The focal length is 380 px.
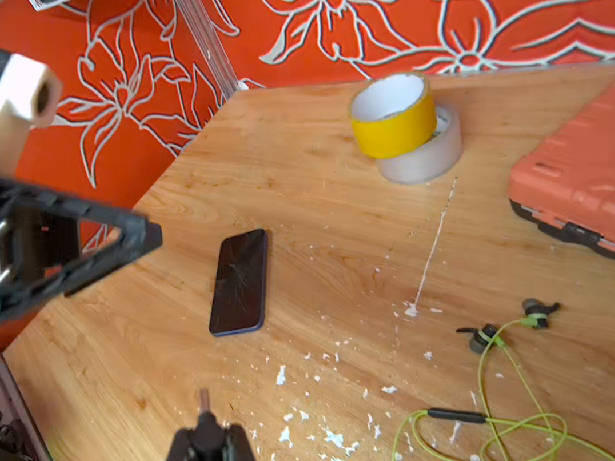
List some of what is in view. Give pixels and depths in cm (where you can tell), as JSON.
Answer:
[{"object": "plug", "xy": [204, 413]}, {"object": "phone", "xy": [239, 282], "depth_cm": 49.9}]

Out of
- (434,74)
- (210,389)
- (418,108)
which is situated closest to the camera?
(210,389)

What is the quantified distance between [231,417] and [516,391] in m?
0.245

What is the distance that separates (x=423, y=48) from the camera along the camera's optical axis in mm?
650

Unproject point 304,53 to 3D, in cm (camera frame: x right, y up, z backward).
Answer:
(-1.2, 31.6, -75.8)

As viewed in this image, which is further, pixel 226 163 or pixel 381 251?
pixel 226 163

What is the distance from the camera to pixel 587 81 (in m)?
0.522

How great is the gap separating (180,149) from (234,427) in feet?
2.791

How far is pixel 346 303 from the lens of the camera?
0.434 m

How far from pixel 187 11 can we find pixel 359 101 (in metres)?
0.518

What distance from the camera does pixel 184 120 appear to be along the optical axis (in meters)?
0.853

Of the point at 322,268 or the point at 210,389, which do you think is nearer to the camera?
the point at 210,389

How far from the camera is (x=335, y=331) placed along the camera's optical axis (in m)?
0.417

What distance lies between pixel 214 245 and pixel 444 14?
44.9cm

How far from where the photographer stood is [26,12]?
0.549 metres

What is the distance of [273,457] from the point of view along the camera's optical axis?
1.154 ft

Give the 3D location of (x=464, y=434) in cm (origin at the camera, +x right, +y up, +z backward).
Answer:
(11.2, -14.4, -32.8)

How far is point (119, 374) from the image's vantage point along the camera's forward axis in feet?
1.534
